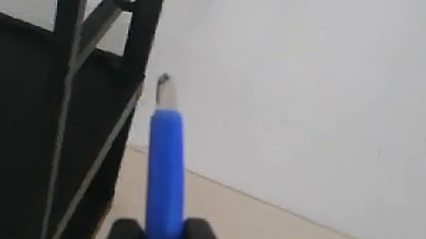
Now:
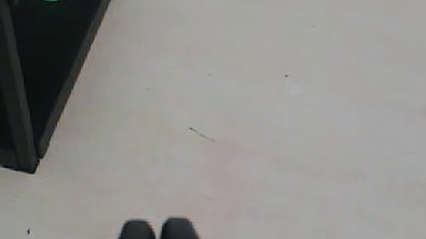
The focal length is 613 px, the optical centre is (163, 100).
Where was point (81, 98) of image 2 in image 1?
out of view
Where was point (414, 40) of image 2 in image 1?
out of view
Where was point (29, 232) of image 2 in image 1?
out of view
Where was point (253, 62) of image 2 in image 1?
out of view
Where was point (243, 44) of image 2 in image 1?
out of view
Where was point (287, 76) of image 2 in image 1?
out of view
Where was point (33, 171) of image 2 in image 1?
out of view
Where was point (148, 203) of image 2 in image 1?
out of view
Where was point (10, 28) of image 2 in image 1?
out of view
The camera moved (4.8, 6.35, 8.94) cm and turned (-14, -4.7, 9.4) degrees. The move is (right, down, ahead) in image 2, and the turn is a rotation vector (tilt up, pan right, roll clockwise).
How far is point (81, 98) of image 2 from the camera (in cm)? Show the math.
In image 1: out of view, so can't triangulate
Estimated depth: about 50.2 cm
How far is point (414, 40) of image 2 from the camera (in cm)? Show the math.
In image 1: out of view, so can't triangulate
Estimated depth: about 56.4 cm
